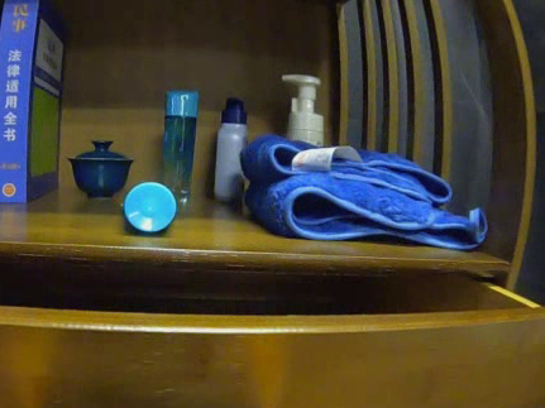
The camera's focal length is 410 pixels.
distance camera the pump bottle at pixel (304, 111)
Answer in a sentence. That's 19.1 in.
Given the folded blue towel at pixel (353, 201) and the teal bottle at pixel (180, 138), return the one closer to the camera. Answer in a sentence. That's the folded blue towel.
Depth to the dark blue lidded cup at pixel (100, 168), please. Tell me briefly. Roughly 16.0 in.
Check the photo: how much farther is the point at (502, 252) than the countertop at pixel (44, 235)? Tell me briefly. 3.0 in.
